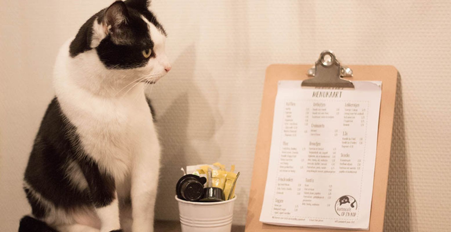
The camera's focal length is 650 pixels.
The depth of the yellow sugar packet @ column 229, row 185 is 89.0 cm.
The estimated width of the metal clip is 6.5 cm.
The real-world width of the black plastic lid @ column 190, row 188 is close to 4.3 cm.
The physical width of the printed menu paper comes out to 14.7 cm.
